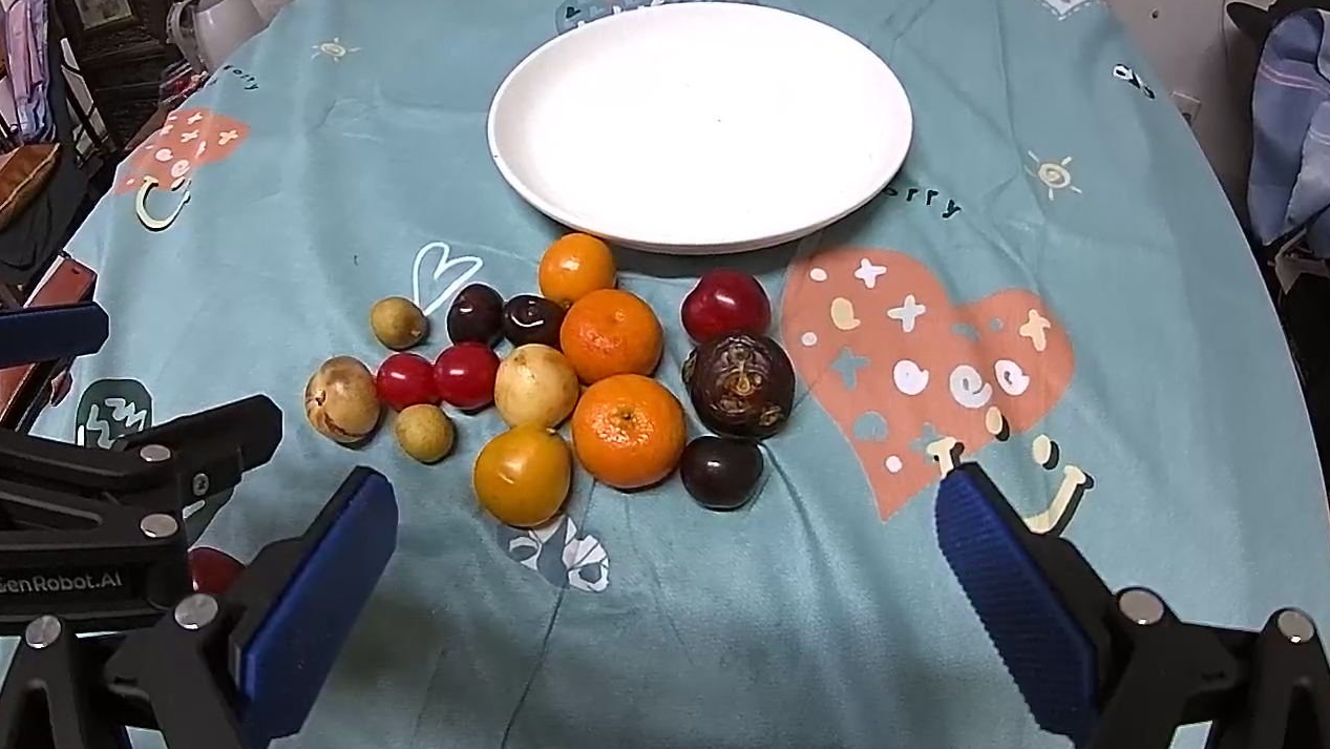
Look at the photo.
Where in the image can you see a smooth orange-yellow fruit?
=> column 520, row 473
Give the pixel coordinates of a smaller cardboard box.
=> I can't spot any smaller cardboard box.
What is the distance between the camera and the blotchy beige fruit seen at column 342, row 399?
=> roughly 26.2 cm
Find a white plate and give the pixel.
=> column 698, row 126
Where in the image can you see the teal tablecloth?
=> column 366, row 190
